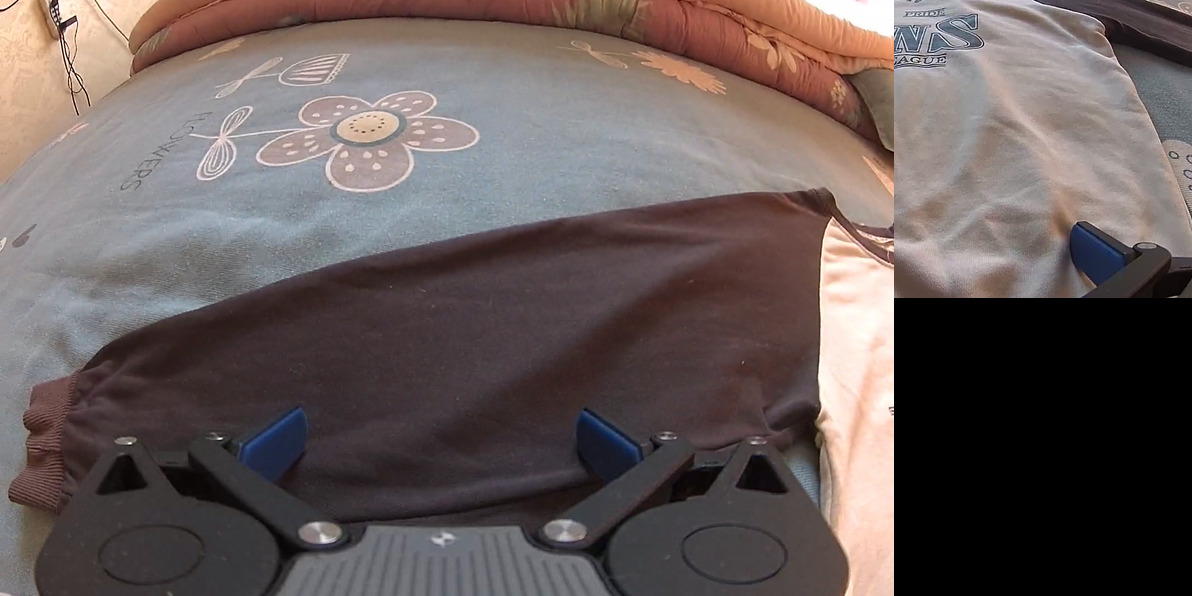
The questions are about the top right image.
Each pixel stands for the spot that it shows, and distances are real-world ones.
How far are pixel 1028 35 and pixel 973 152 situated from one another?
148mm

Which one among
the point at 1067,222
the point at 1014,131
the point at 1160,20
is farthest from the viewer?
the point at 1160,20

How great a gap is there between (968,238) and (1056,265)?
39mm

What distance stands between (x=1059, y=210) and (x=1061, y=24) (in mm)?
202

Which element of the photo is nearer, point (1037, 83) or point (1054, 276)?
point (1054, 276)

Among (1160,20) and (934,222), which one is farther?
(1160,20)

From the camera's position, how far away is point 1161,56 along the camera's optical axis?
1.031ft

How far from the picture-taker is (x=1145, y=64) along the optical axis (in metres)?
0.296

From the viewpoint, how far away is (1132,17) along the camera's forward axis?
0.377 metres

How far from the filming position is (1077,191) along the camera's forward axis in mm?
178

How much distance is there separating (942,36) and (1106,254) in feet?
0.736

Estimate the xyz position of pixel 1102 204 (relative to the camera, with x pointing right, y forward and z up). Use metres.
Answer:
(0.030, 0.174, -0.027)

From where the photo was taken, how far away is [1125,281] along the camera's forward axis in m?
0.079

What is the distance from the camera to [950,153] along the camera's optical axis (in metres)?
0.180

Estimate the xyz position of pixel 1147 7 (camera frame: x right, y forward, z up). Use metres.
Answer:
(0.141, 0.418, 0.176)

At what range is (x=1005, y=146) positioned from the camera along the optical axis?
189mm

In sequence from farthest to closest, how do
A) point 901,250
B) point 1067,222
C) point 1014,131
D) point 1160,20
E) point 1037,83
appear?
1. point 1160,20
2. point 1037,83
3. point 1014,131
4. point 1067,222
5. point 901,250

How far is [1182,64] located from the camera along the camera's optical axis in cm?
31.2

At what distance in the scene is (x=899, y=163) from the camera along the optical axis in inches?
6.62

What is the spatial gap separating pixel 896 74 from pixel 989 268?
5.98 inches

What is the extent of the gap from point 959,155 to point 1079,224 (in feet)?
0.244

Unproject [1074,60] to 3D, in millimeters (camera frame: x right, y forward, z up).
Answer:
(26, 270, 67)

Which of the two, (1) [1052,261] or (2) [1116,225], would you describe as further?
(2) [1116,225]
